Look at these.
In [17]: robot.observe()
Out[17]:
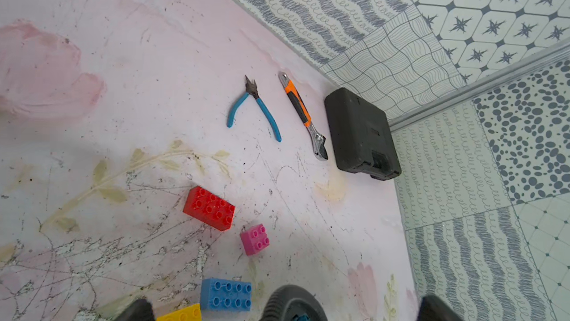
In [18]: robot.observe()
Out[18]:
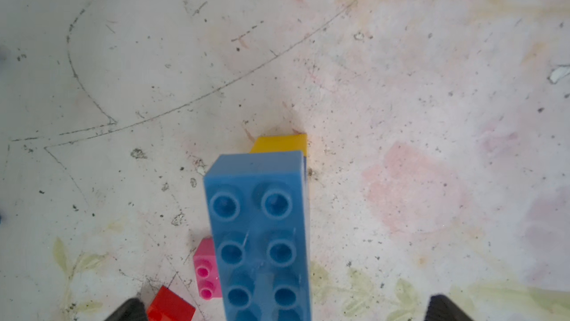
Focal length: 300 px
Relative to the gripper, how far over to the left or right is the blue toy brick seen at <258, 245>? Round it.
left 1 cm
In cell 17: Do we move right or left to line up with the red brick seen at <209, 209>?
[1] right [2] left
[2]
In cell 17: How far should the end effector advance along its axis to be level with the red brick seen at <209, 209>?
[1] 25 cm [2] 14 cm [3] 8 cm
[1]
